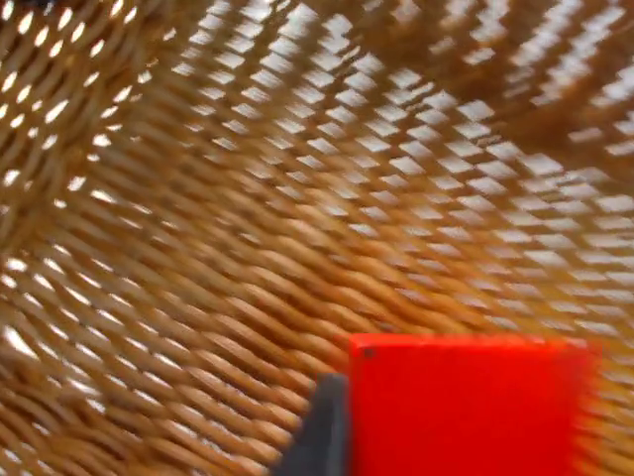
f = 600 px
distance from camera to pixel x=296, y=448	9 cm
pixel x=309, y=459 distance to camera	8 cm
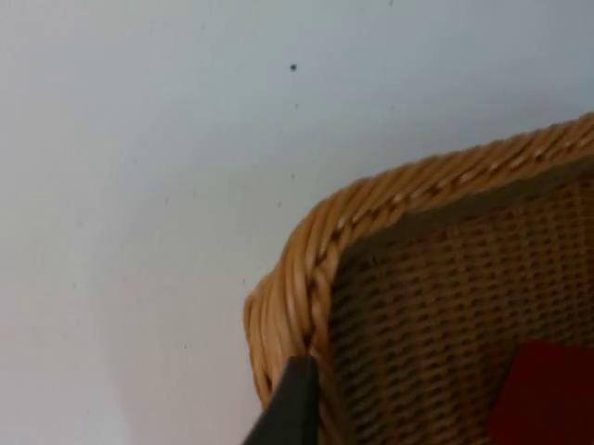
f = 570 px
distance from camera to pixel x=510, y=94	27 cm
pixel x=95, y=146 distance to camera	19 cm
